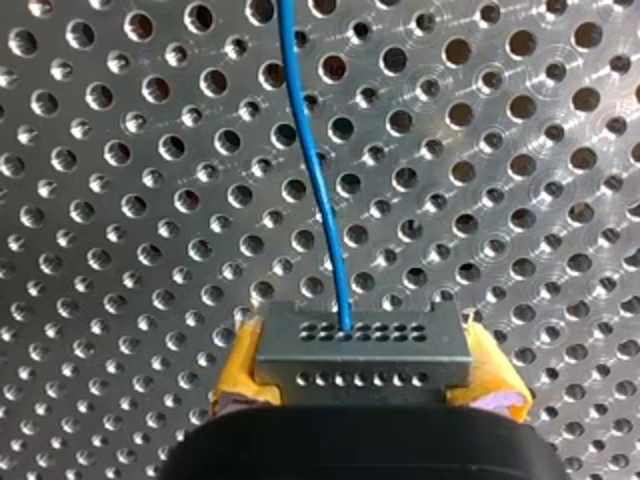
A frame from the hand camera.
* **depth of the connector at pixel 365,347:** 11.8 centimeters
* **camera depth of the surface at 627,305:** 22.8 centimeters
* **the surface at 233,129–the connector at pixel 365,347 distance:** 11.7 centimeters
* **the surface at 233,129 depth (from camera):** 21.1 centimeters
* **distance to the surface at 577,349 minus distance to the surface at 551,127:** 3.7 centimeters
* **distance between the surface at 597,81 and the surface at 555,387:** 12.4 centimeters
* **the surface at 297,291 or the surface at 597,81 nearer camera:** the surface at 597,81
